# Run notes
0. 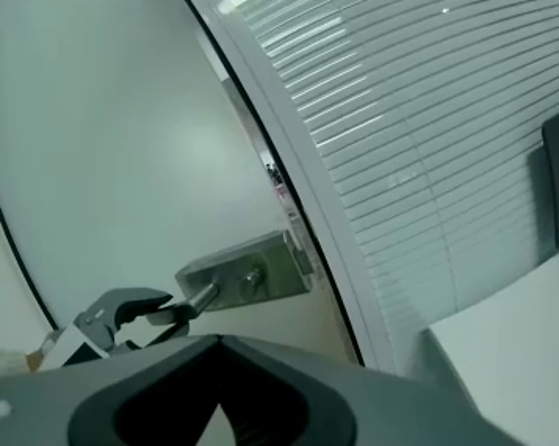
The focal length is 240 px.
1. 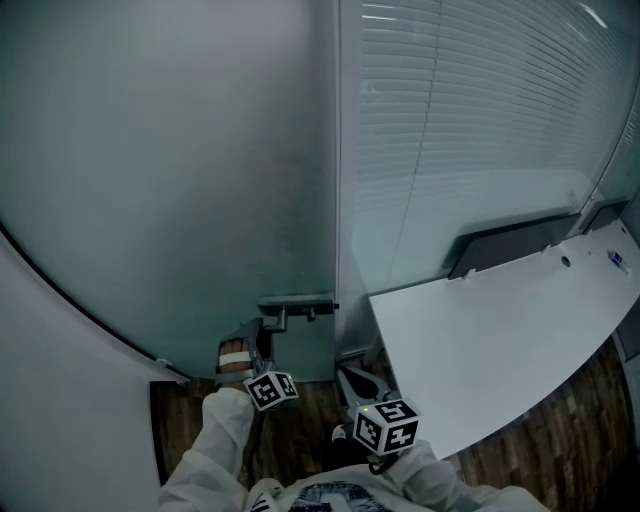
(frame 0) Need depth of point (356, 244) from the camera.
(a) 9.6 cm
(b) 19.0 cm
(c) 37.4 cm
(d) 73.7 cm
(c)
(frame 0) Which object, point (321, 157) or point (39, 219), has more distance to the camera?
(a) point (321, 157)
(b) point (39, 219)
(b)
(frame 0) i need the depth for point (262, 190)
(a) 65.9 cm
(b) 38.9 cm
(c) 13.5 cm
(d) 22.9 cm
(b)
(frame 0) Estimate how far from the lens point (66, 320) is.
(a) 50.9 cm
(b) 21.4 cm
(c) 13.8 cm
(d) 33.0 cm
(a)
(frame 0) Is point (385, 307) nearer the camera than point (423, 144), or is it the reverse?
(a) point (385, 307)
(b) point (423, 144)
(b)
